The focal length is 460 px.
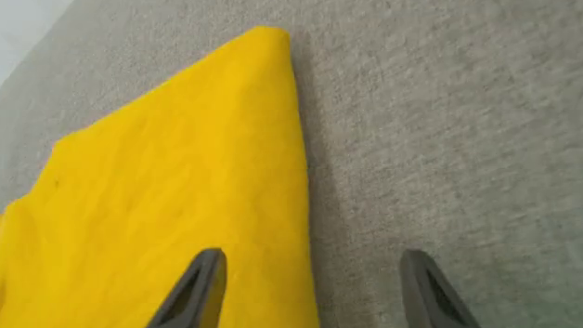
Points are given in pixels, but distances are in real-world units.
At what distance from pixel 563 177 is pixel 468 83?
36mm

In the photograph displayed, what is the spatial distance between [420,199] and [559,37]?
0.169ft

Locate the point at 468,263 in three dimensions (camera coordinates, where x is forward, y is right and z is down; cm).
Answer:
(10.7, 4.3, 2.4)

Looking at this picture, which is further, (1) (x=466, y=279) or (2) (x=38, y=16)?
(2) (x=38, y=16)

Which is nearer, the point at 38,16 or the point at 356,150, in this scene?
the point at 356,150

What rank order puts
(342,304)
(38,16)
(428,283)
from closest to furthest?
(428,283) → (342,304) → (38,16)

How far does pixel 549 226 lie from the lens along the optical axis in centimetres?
9.8

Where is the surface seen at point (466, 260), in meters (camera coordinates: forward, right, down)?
(0.107, 0.042, 0.023)

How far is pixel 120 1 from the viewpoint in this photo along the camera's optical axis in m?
0.335

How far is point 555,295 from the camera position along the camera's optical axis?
0.094 meters

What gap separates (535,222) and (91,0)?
0.385 m

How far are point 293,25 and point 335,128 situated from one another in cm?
5.6

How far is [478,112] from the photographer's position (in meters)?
0.117

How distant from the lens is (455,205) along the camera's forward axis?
11.3 centimetres

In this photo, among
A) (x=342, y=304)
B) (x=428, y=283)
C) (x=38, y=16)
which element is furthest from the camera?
(x=38, y=16)

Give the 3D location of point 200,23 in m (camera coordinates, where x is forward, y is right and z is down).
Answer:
(0.238, -0.046, -0.069)

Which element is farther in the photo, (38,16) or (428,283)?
(38,16)

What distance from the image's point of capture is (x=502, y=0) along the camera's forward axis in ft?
0.405

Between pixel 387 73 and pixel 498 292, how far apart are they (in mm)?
73

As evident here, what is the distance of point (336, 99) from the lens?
155mm

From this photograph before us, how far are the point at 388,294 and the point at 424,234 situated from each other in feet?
0.060

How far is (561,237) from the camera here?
0.316 feet

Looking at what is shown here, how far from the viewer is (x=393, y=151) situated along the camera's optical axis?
131 mm
